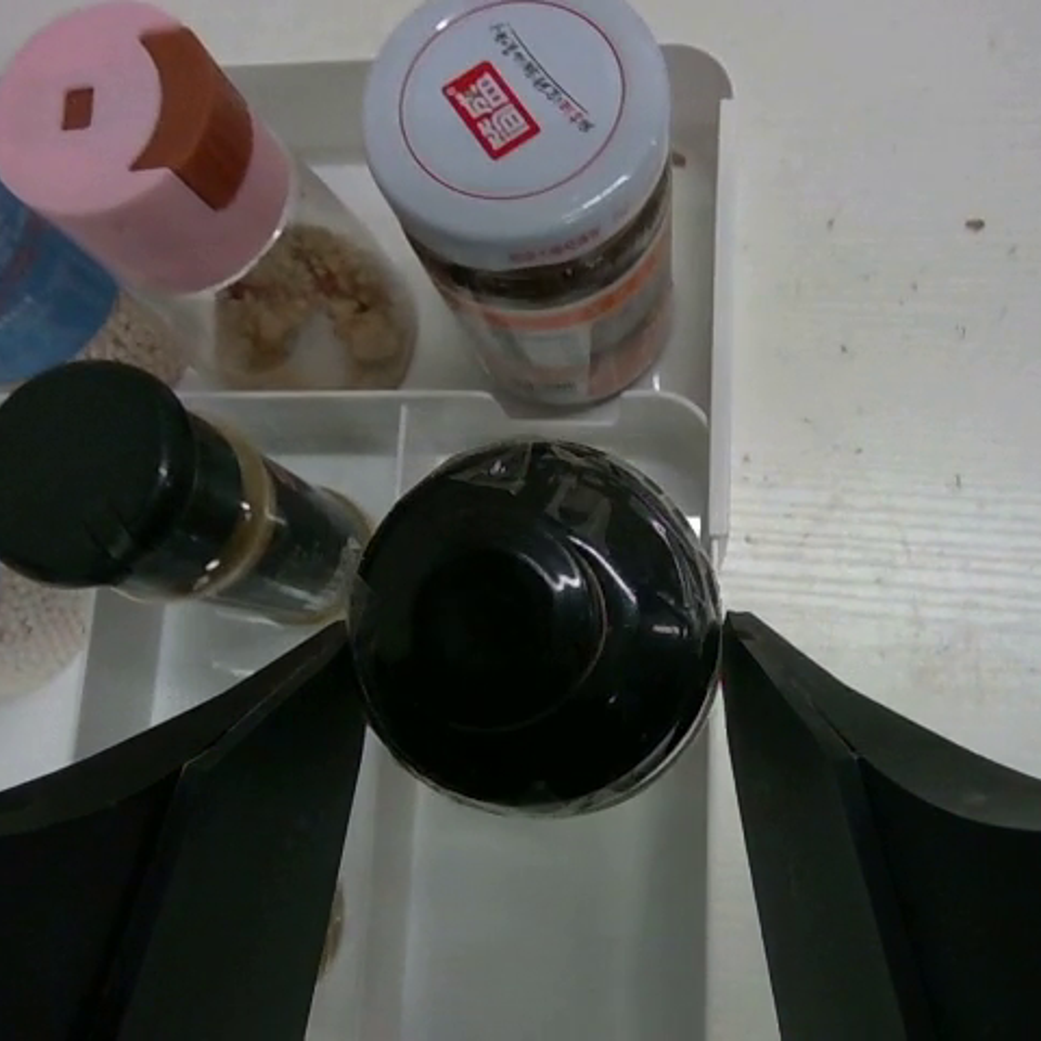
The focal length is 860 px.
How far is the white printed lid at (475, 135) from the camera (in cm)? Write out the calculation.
Real size ~ 5.9 cm
Edge pixels: (365, 135), (666, 135)
Size in the image = 666 - 365 = 301 px
Distance = focal length * real size / size in the image = 860 * 5.9 / 301 = 16.9 cm
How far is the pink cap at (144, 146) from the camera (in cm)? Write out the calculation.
Real size ~ 4.2 cm
Edge pixels: (63, 228), (221, 70)
Size in the image = sqrt((221 - 63)**2 + (228 - 70)**2) = 223 px
Distance = focal length * real size / size in the image = 860 * 4.2 / 223 = 16.2 cm
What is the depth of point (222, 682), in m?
0.244
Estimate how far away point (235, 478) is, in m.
0.165
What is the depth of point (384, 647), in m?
0.122
